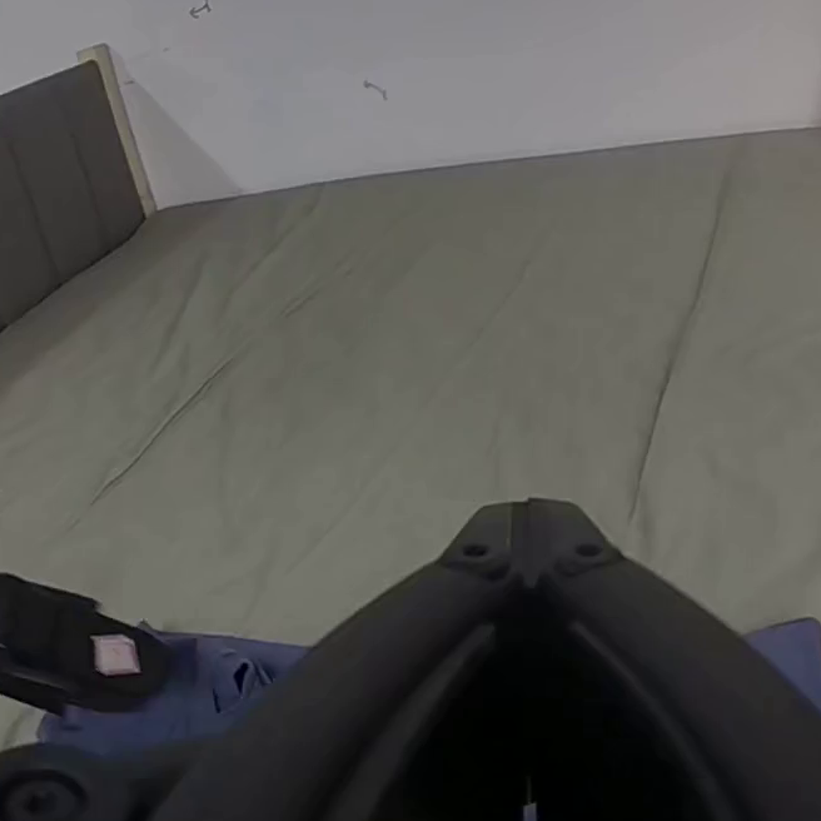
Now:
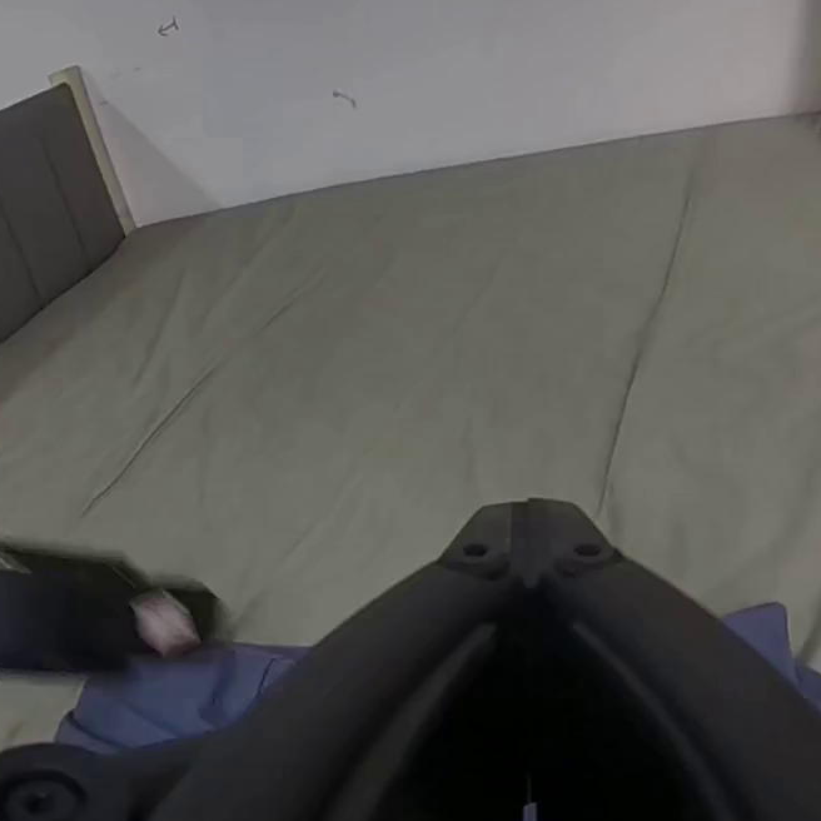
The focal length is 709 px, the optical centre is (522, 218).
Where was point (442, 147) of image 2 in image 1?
[471, 143]
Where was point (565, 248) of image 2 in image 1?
[596, 250]
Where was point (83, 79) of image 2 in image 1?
[110, 57]
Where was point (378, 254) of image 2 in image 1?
[405, 248]
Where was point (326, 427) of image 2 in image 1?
[350, 420]
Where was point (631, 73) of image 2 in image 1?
[665, 78]
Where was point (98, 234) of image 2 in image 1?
[118, 214]
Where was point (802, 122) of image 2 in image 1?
out of view
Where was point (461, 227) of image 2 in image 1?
[490, 224]
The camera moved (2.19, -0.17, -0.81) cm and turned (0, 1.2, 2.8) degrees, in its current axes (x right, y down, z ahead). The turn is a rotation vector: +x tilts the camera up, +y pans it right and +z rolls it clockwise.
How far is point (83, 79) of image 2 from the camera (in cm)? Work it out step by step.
Match in image 1: (110, 57)
Lens distortion: too large to triangulate
Depth by eye ≈ 132.1 cm
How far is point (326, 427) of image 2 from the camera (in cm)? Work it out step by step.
Match in image 1: (350, 420)
Lens distortion: too large to triangulate
Depth by eye ≈ 63.8 cm
